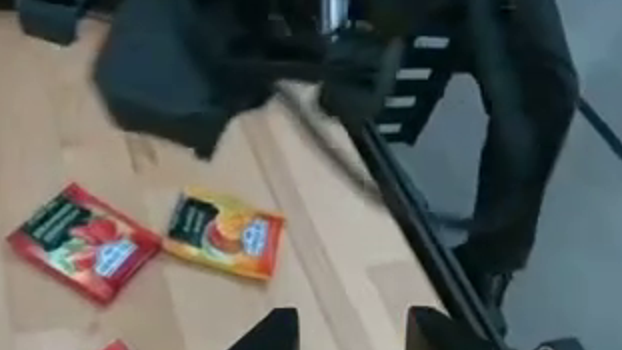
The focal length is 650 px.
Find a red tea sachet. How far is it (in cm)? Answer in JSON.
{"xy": [79, 239], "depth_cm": 41.0}
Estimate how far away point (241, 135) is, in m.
0.517
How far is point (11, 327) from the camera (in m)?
0.365
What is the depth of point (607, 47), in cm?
262.6
